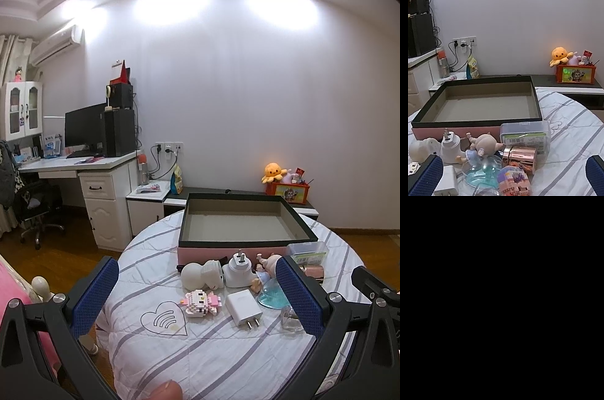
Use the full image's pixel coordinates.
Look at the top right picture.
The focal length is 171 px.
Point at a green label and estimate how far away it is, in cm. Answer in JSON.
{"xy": [526, 136], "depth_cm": 29.1}
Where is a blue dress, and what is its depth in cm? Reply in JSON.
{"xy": [480, 146], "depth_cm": 28.4}
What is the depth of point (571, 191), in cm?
23.2
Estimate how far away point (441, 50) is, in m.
1.476
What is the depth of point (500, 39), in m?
1.459
